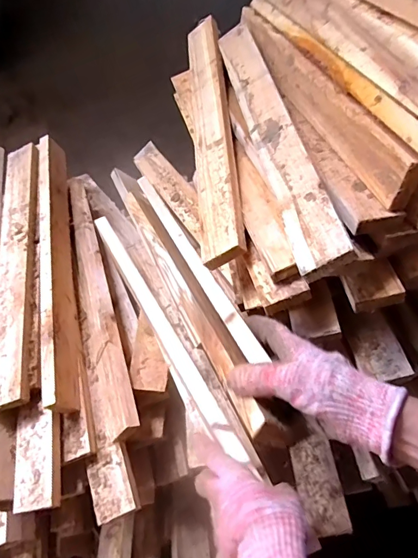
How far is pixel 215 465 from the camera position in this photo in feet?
1.41

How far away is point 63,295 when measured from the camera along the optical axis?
2.152 feet

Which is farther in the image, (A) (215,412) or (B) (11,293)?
(B) (11,293)

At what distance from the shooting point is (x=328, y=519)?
19.38 inches

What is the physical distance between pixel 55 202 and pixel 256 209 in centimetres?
39.2

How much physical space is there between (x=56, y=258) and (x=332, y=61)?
0.47 m

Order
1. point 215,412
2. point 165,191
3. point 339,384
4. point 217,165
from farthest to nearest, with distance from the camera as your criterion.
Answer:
point 165,191, point 217,165, point 215,412, point 339,384

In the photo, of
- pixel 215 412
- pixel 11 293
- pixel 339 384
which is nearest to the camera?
pixel 339 384

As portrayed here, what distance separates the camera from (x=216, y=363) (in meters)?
0.43

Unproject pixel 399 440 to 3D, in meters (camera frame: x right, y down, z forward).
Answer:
(0.148, 0.125, 0.337)

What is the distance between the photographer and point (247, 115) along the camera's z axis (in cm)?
56.7

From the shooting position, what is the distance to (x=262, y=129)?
536 mm

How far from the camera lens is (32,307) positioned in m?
0.62

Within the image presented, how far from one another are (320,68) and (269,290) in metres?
0.28

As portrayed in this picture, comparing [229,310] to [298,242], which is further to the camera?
[229,310]

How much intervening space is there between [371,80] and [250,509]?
436mm

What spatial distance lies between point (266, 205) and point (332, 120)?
4.82 inches

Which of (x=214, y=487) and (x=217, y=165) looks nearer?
(x=214, y=487)

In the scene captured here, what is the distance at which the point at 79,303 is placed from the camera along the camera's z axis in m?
0.69

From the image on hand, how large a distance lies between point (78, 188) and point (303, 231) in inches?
20.30

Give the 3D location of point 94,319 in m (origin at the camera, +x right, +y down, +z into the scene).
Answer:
(-0.172, 0.061, 0.649)

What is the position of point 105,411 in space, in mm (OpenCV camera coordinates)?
(-140, 179, 588)

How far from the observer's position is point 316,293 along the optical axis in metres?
0.51
